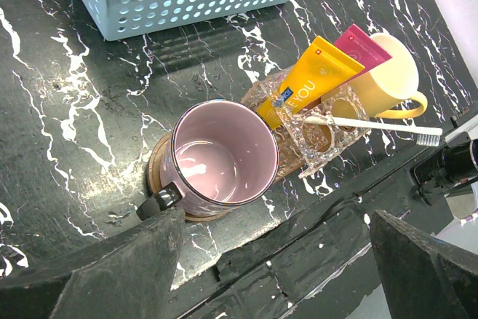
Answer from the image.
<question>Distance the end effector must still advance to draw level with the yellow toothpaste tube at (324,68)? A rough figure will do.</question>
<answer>about 15 cm</answer>
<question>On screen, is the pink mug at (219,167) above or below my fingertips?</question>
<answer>above</answer>
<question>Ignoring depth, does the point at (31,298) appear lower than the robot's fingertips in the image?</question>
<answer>yes</answer>
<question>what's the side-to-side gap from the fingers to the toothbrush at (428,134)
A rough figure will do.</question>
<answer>right: 14 cm</answer>
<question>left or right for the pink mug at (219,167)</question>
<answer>left</answer>
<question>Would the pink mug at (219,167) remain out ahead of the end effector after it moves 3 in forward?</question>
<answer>yes</answer>
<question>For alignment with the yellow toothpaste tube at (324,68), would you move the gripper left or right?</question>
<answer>right</answer>
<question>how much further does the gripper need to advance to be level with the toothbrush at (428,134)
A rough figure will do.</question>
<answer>about 14 cm</answer>
